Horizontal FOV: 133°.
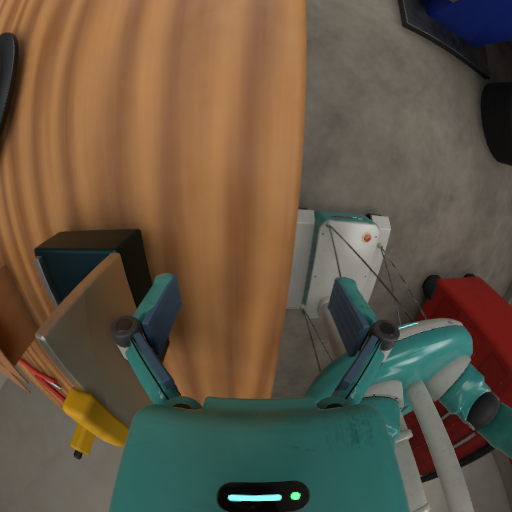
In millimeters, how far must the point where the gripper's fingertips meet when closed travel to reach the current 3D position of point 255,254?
43

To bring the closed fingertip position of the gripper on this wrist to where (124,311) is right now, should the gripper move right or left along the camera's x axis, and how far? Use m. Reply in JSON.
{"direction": "left", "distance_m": 0.084}

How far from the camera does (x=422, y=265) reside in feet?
3.923

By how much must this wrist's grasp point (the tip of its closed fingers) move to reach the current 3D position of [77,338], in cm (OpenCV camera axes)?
(-8.3, 1.6, -6.0)

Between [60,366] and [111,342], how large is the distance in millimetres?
42

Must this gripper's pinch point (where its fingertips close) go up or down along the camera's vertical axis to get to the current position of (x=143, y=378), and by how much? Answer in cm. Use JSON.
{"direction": "down", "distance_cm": 2.6}

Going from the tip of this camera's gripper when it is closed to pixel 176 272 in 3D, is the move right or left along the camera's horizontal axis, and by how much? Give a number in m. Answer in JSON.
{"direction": "left", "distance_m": 0.067}

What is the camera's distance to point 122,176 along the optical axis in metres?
0.139

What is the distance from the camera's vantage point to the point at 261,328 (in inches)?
8.20

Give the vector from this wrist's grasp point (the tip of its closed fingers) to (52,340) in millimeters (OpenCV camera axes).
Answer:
(-83, 12, -77)

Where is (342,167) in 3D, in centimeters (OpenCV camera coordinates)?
(41.2, -42.1, 93.7)

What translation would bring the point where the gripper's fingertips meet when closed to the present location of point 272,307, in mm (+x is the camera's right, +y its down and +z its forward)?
(15, 24, 61)

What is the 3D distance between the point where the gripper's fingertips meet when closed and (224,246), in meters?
0.050

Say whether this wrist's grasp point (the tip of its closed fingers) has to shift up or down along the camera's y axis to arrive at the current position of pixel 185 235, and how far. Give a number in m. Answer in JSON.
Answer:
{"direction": "up", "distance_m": 0.038}

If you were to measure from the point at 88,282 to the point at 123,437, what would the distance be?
9.5cm

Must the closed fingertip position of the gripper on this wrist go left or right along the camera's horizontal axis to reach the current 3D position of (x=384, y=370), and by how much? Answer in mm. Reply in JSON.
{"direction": "right", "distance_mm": 251}

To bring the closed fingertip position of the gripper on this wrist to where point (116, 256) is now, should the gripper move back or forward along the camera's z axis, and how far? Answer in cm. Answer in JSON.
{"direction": "back", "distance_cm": 2.0}

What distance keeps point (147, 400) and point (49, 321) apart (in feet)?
0.376

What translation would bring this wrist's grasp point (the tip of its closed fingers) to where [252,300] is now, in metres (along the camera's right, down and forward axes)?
(-0.003, 0.017, 0.057)

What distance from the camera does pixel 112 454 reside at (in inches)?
51.90
